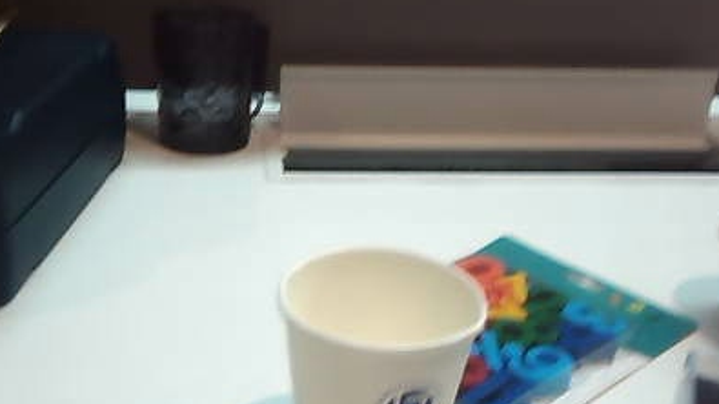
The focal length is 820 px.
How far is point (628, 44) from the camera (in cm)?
71.4
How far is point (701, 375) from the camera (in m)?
0.341
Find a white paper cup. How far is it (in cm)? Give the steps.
Position in the image: (381, 379)
Edge pixels: (292, 379), (461, 379)
Size in pixels = 461 − 292 = 169 px
Actual size ≈ 6.0 cm
Depth = focal length × actual size ÷ size in pixels = 820 × 6.0 ÷ 169 = 29.1 cm
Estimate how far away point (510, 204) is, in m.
0.580
